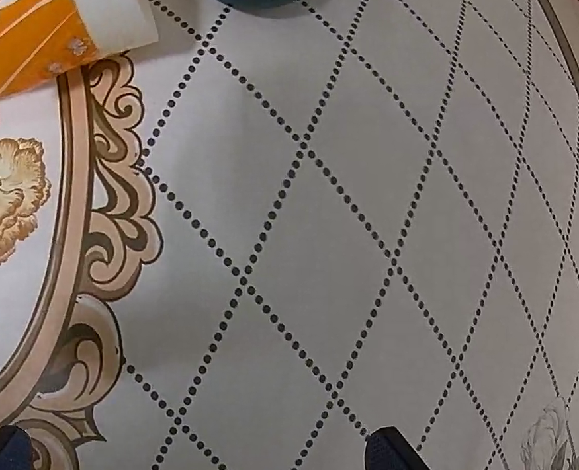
Pixel (36, 225) — depth? No need to be exact. Reply in plain English. Answer: 0.15 m.
Checking: how far is pixel (104, 112) from my camera right now? No need to be exact. Reply in plain English. Answer: I'd say 0.16 m.
In this picture, how far from the camera is pixel (85, 427)? No need to be exact. Reply in plain English. Answer: Its depth is about 0.14 m.
From this vantage point, how far off is pixel (474, 103)? No need to be exact. Reply in plain English. Answer: Somewhere near 0.21 m.
Which is closer to the camera if you compare pixel (321, 114) and pixel (522, 90)? Reply in plain English. Answer: That's pixel (321, 114).
How far into the scene is pixel (159, 186), counting from the camera? No need to be exact. Reply in plain English. Answer: About 0.16 m.
